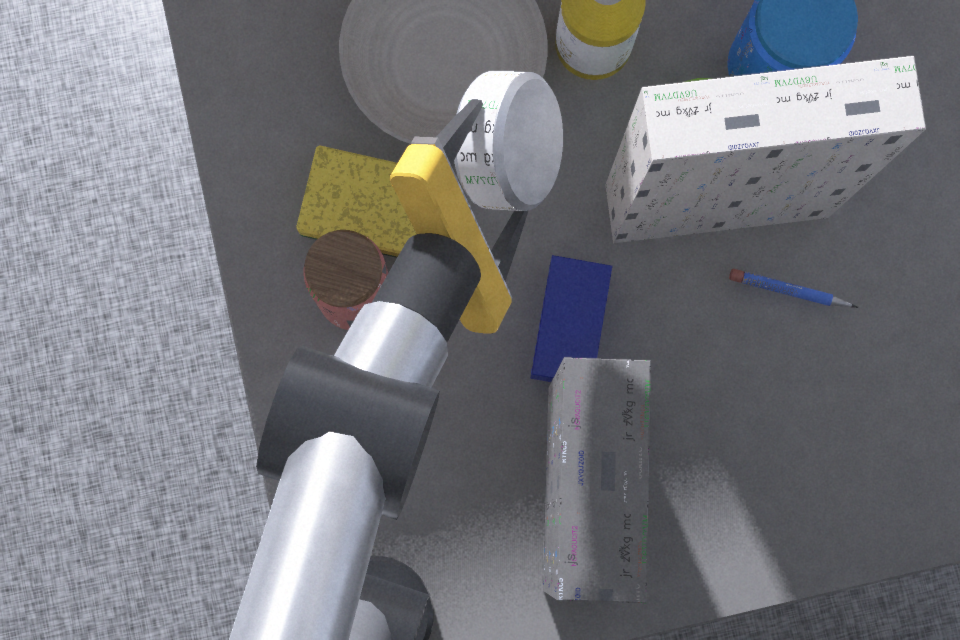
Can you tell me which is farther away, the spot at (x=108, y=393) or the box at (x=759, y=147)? The spot at (x=108, y=393)
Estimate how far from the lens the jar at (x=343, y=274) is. About 1.193 m
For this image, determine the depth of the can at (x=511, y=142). About 0.949 m
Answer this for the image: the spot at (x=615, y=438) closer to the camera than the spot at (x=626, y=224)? Yes
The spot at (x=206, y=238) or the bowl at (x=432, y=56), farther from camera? The spot at (x=206, y=238)
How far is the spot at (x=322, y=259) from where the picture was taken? About 1.194 m
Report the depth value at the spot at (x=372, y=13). About 1.335 m
